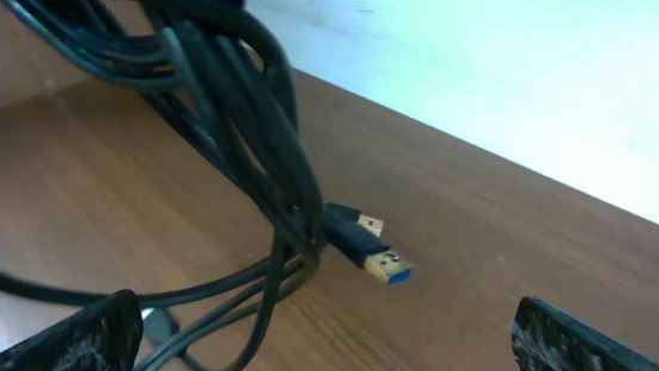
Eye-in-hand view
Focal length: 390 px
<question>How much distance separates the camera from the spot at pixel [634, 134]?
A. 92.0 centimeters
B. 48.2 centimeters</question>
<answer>B</answer>
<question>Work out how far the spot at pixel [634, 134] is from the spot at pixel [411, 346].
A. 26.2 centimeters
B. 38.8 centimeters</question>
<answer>B</answer>
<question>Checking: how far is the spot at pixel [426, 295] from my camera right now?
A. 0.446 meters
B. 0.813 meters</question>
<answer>A</answer>
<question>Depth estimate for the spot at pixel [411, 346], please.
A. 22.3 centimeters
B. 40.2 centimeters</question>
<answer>B</answer>
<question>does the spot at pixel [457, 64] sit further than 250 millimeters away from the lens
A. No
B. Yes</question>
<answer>B</answer>
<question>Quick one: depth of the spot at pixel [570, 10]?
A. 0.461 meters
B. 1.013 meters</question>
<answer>A</answer>
